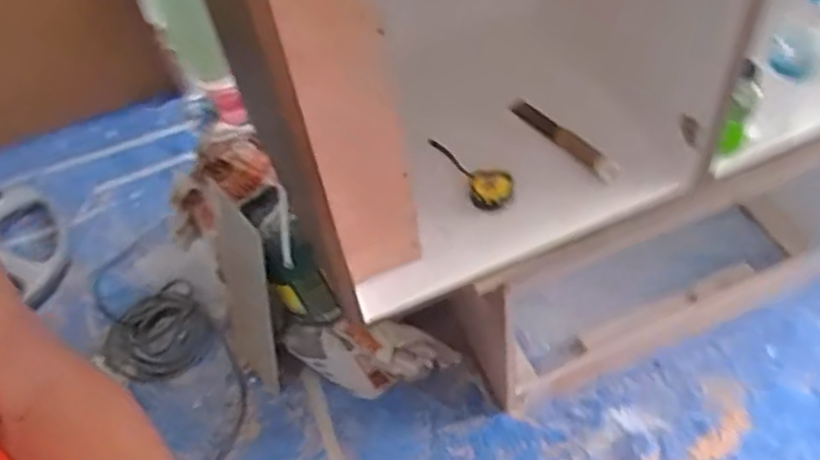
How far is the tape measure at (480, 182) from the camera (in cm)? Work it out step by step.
Edge pixels: (428, 141), (514, 179)
Physical span ≈ 15.6 cm
Span in pixels = √((514 − 428)² + (179 − 141)²) = 94 px
Focal length ≈ 750 px
Depth = focal length × physical span ÷ span in pixels = 750 × 15.6 ÷ 94 = 124.5 cm
